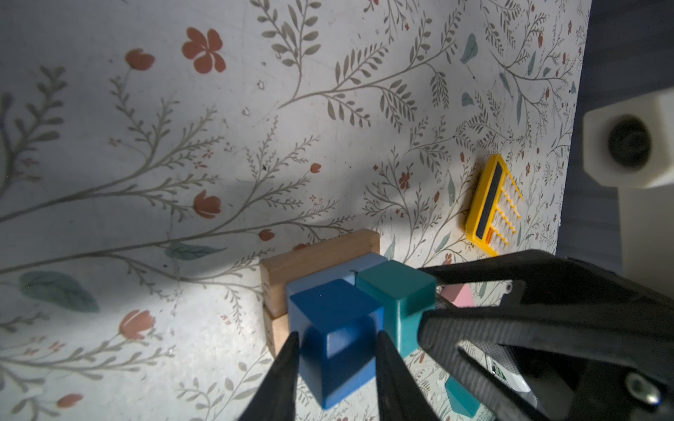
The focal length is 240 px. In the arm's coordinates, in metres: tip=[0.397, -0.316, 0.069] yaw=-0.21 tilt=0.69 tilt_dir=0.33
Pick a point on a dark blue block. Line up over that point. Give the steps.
Dark blue block: at (335, 302)
Spot straight below the gripper: (335, 347)
Gap right in the image ≈ 0.004 m
Gap up in the image ≈ 0.014 m
Image right, in the arm's axes = (cos(yaw), sin(yaw)) = (cos(-0.21), sin(-0.21)) = (0.978, -0.208)
Image up, in the arm's axes = (-sin(yaw), cos(yaw)) = (0.208, 0.978)
Move = gap right × image right + gap up × image up = 0.004 × (0.978, -0.208) + 0.014 × (0.208, 0.978) = (0.007, 0.013) m
New position = tip + move = (0.397, -0.316) + (0.007, 0.013) = (0.404, -0.303) m
Length of the move = √(0.007² + 0.013²) = 0.015 m
Lined up already (within 0.02 m)? 0.015 < 0.02, so yes
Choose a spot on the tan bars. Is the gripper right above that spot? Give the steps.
Tan bars: at (320, 251)
Spot straight below the gripper: (335, 347)
Gap right in the image ≈ 0.019 m (measured in the arm's xy plane; from this camera angle, the point appears left of the landing spot)
Gap up in the image ≈ 0.023 m
Image right, in the arm's axes = (cos(yaw), sin(yaw)) = (cos(-0.21), sin(-0.21)) = (0.978, -0.208)
Image up, in the arm's axes = (-sin(yaw), cos(yaw)) = (0.208, 0.978)
Move = gap right × image right + gap up × image up = 0.019 × (0.978, -0.208) + 0.023 × (0.208, 0.978) = (0.023, 0.019) m
New position = tip + move = (0.397, -0.316) + (0.023, 0.019) = (0.420, -0.297) m
Length of the move = √(0.023² + 0.019²) = 0.030 m
Lined up (within 0.02 m)? 0.030 ≥ 0.02, so no
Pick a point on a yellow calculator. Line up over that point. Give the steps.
Yellow calculator: at (489, 208)
Spot straight below the gripper: (335, 347)
Gap right in the image ≈ 0.213 m
Gap up in the image ≈ 0.033 m
Image right, in the arm's axes = (cos(yaw), sin(yaw)) = (cos(-0.21), sin(-0.21)) = (0.978, -0.208)
Image up, in the arm's axes = (-sin(yaw), cos(yaw)) = (0.208, 0.978)
Move = gap right × image right + gap up × image up = 0.213 × (0.978, -0.208) + 0.033 × (0.208, 0.978) = (0.215, -0.012) m
New position = tip + move = (0.397, -0.316) + (0.215, -0.012) = (0.612, -0.328) m
Length of the move = √(0.215² + (-0.012)²) = 0.215 m
Lined up already (within 0.02 m)? 0.215 ≥ 0.02, so no
